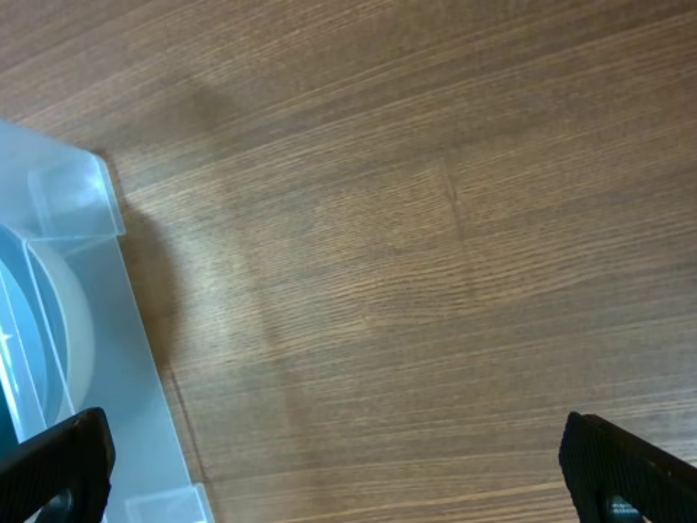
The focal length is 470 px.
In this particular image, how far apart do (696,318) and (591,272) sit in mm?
63

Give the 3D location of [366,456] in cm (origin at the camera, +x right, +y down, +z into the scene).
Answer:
(1.3, 13.6, 32.8)

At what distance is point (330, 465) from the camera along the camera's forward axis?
0.335 metres

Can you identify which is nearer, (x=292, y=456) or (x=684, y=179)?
(x=684, y=179)

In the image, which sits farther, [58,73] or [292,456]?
[58,73]

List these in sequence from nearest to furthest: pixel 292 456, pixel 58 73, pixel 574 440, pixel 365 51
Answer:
pixel 574 440 → pixel 365 51 → pixel 292 456 → pixel 58 73

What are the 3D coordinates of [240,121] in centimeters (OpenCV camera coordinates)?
(-7.7, -10.0, 33.6)

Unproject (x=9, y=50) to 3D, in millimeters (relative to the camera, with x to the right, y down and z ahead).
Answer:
(-278, -174, 382)

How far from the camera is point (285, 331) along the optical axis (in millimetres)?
337

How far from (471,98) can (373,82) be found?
2.53 inches

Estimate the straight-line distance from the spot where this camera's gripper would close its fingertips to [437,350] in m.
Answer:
0.226

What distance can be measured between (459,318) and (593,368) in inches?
3.36

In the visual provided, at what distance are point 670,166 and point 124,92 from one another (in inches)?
14.83

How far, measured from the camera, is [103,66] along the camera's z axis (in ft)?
1.184

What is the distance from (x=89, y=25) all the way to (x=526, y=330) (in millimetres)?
393

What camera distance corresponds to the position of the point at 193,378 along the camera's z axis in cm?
35.8

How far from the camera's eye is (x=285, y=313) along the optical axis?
0.336 m

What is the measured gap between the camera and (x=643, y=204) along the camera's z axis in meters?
0.277

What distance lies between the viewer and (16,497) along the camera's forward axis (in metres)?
0.067

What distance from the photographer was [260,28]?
0.328m

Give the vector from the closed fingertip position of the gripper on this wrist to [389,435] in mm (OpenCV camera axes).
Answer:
(29, 84, 228)

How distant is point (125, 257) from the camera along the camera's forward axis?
0.367 metres

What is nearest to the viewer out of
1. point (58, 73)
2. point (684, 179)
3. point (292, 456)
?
point (684, 179)

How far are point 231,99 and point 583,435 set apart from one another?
31.6cm

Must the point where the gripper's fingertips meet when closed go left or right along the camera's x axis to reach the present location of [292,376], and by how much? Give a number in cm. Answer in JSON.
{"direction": "left", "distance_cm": 4.0}

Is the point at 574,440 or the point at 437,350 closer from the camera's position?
the point at 574,440

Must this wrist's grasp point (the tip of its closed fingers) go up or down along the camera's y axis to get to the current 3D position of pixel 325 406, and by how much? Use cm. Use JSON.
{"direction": "down", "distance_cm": 6.8}
